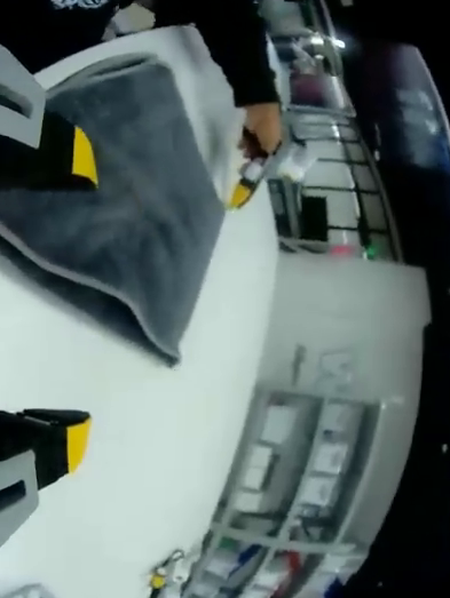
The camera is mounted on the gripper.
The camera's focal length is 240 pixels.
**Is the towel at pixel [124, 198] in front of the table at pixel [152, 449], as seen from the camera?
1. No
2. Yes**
2. Yes

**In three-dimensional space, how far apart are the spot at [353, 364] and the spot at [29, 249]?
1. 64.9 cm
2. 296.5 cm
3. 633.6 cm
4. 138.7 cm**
2. 296.5 cm

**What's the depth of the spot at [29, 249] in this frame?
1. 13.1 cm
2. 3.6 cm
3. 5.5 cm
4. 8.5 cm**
1. 13.1 cm

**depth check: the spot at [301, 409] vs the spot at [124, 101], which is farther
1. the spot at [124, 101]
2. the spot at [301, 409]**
2. the spot at [301, 409]

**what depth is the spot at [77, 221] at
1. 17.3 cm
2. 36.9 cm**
1. 17.3 cm

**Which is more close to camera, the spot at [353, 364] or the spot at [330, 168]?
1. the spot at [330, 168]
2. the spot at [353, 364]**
2. the spot at [353, 364]

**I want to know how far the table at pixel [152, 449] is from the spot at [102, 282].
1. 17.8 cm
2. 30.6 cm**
2. 30.6 cm

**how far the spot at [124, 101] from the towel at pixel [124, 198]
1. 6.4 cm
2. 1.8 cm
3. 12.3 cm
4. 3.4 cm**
3. 12.3 cm

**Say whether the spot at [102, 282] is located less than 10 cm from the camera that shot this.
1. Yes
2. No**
2. No

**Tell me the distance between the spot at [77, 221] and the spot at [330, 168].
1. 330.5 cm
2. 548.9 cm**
2. 548.9 cm

